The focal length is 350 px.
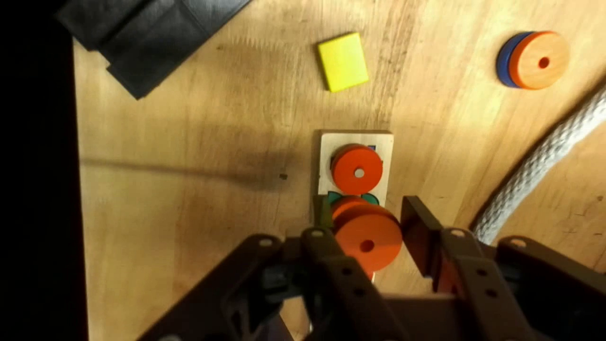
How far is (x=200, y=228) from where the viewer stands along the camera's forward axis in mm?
281

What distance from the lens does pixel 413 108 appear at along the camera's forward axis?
25.3 centimetres

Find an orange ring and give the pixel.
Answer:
(367, 246)

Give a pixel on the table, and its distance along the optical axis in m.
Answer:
[189,264], 0.293 m

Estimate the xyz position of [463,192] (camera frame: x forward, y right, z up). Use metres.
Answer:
(0.282, 0.129, -0.016)

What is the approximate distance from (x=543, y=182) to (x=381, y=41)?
0.587 feet

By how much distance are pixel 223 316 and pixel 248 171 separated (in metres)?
0.18

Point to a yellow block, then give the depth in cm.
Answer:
(343, 61), 22.9 cm

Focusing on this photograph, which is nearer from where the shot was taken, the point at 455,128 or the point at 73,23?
the point at 73,23

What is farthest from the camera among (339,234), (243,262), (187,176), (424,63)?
(187,176)

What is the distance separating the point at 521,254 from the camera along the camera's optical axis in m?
0.11

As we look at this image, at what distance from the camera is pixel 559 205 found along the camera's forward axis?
293 millimetres

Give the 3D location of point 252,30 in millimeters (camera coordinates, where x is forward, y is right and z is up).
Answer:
(229, -34, 93)

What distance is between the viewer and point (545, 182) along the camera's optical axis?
0.28m

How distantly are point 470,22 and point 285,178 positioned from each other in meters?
0.17

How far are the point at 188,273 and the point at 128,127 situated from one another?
131mm

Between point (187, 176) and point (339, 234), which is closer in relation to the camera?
point (339, 234)

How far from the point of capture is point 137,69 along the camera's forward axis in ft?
0.72

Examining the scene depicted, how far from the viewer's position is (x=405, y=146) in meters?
0.26

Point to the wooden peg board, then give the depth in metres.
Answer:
(327, 142), 0.246 metres

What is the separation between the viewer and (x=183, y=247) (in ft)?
0.94
